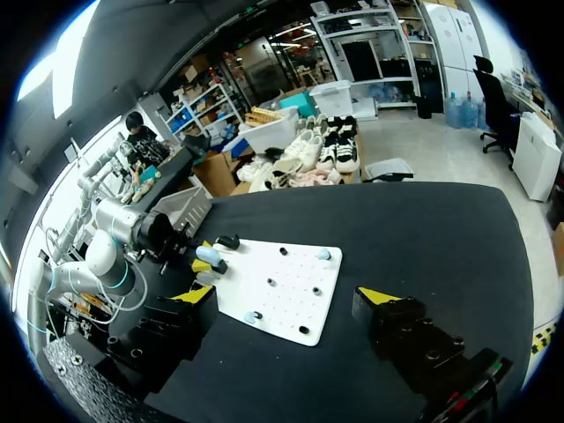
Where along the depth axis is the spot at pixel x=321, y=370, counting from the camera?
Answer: approx. 18.3 cm
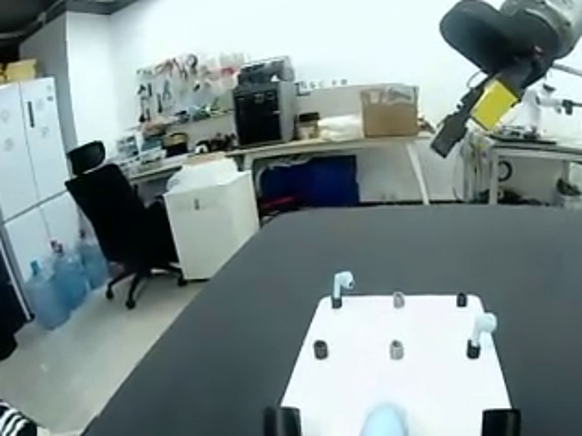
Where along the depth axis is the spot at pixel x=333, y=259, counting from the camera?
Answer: approx. 51.2 cm
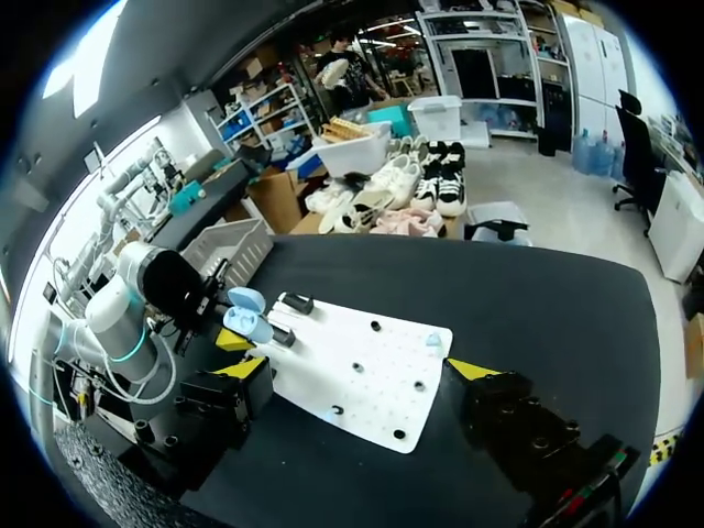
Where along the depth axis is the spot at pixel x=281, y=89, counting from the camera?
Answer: approx. 247.5 cm
